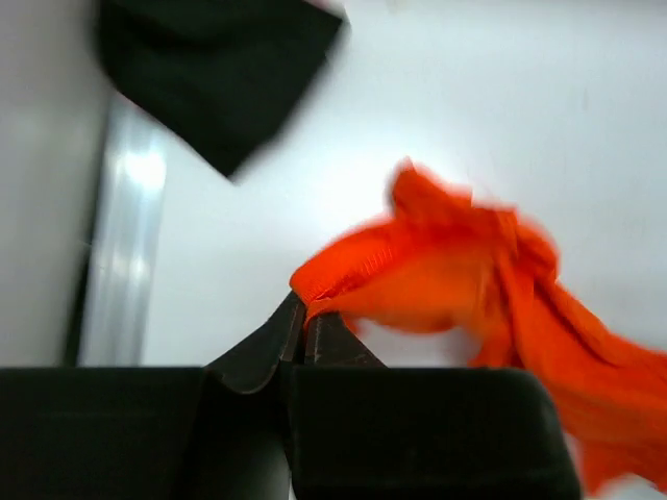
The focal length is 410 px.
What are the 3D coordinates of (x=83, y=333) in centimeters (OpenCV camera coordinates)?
(-29.0, 9.6, 48.7)

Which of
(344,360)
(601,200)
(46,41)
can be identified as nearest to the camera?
(344,360)

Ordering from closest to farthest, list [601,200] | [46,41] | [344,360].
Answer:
[344,360] < [46,41] < [601,200]

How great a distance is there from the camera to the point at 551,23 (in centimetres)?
48.4

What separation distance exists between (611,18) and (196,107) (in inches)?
19.70

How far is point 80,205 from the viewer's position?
19.63 inches

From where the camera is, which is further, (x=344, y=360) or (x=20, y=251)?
(x=20, y=251)

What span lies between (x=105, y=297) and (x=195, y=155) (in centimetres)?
19.9

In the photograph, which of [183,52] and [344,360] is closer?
[344,360]

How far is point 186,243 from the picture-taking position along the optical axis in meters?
0.469

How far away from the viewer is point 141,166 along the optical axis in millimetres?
479

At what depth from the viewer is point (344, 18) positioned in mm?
458

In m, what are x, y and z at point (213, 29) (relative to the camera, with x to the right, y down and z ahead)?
(-0.120, -0.238, 0.431)

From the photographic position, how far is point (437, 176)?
47.3cm

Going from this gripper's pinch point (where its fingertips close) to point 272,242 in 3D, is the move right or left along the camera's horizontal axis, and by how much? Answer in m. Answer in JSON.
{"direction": "left", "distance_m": 0.055}

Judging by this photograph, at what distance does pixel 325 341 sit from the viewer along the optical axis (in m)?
0.095

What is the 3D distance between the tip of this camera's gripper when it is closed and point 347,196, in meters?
0.334

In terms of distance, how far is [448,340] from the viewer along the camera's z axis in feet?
1.502

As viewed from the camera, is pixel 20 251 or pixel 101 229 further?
pixel 101 229

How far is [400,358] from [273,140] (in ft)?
0.938

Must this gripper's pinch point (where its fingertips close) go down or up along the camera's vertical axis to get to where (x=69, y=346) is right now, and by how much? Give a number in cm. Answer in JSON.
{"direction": "down", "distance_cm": 9.6}

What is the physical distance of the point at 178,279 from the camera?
467mm

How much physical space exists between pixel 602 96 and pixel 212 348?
0.544 m

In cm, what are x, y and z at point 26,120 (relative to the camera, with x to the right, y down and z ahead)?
(-30.2, -13.5, 40.8)

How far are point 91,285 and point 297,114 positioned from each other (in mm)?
320

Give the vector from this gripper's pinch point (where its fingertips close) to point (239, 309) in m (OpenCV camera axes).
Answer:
(-0.093, 0.047, 0.315)

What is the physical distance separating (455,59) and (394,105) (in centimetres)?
9.3
